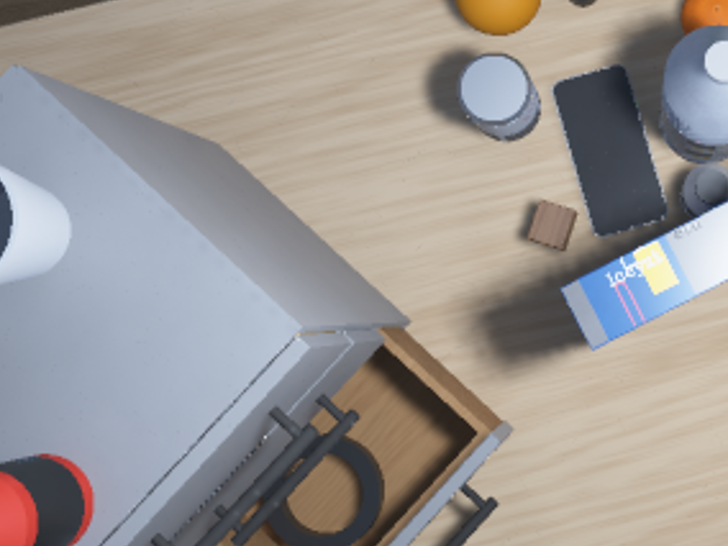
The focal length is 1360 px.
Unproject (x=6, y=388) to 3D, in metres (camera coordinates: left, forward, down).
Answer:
(0.222, 0.947, 0.072)

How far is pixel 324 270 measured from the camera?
3.888 ft

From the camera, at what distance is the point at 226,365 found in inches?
36.20

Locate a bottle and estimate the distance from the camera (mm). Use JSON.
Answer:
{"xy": [713, 93], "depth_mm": 1003}

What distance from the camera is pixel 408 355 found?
1213 mm

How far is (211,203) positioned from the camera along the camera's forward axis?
1049 mm

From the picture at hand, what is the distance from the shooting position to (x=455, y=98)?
1323 mm

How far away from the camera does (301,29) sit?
53.33 inches

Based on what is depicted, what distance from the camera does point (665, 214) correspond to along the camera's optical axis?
1271 millimetres

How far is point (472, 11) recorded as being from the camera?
4.125 feet

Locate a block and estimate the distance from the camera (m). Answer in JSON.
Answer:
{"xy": [552, 224], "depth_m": 1.252}
